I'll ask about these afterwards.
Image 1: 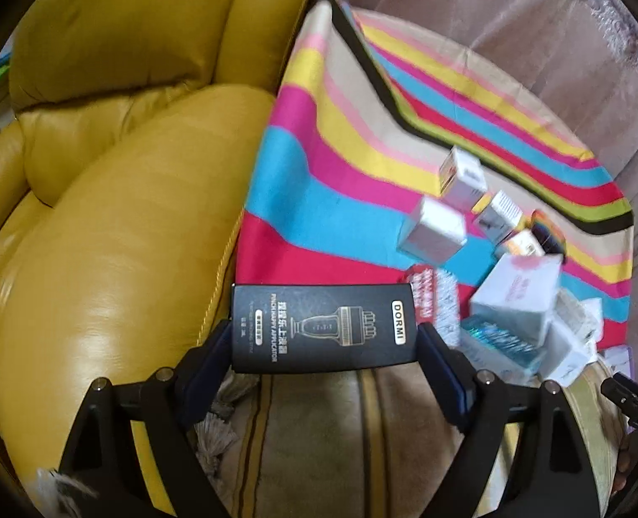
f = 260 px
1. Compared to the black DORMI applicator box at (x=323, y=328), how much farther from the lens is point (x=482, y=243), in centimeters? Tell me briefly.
Approximately 13.4 cm.
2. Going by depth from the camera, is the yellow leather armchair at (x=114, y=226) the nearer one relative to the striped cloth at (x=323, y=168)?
Yep
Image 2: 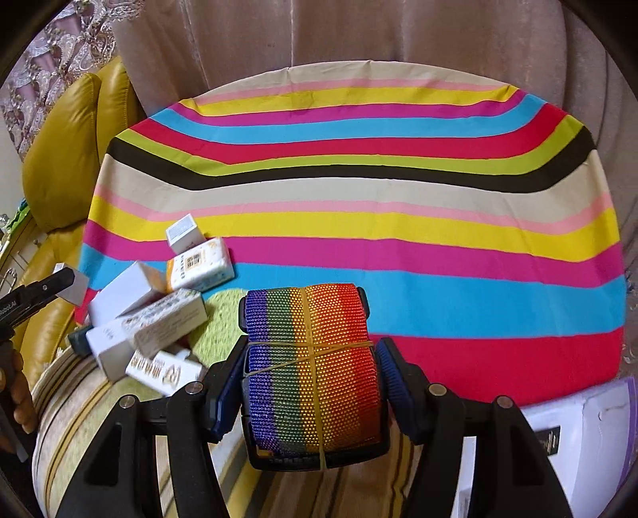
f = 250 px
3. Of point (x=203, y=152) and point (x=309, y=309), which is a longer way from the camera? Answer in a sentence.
Point (x=203, y=152) sits farther back.
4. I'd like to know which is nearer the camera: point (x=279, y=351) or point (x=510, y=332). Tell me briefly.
Looks like point (x=279, y=351).
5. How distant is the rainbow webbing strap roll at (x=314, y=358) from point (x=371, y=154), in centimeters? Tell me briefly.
Around 38.7 cm, point to point.
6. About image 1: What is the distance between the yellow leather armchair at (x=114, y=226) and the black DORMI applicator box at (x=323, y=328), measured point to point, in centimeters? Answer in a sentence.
It's about 14.2 cm.
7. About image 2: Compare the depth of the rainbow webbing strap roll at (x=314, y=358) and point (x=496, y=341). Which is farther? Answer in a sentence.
I think point (x=496, y=341).
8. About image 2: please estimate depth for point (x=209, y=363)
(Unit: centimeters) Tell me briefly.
Looks like 18.0 cm.
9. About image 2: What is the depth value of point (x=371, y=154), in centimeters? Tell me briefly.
Close to 37.8 cm.
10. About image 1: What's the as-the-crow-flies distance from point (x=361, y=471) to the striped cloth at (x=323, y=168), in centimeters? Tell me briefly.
22.1 cm
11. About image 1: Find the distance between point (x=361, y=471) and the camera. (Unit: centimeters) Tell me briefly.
Looks like 9.0 cm.
